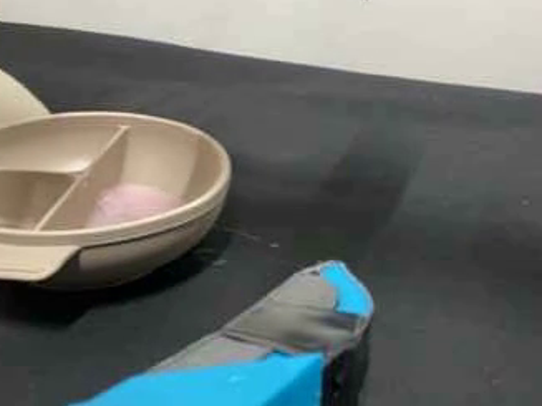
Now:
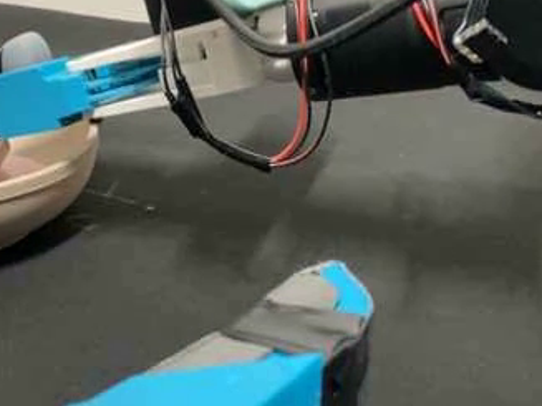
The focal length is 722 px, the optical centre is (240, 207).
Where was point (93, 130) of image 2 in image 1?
[227, 166]
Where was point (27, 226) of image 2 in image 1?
[164, 259]
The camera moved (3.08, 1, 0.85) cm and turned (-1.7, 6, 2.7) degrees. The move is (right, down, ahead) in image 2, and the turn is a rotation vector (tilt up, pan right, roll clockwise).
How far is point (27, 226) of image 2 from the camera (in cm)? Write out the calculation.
In image 1: (164, 259)
Lens distortion: small
With the camera's turn undone = (164, 259) rotated by (1.7, -6, -2.7) degrees = (89, 244)
Disparity in x = 89 - 27 = 62 px
Pixels from centre = 89 - 240 = -151 px
Depth = (focal length * move right - pixels from centre * move ahead) / disparity = (722 * 3.08 - (-151) * 0.85) / 62 = (2223.76 - (-128.35)) / 62 = 2352.11 / 62 = 37.9 cm
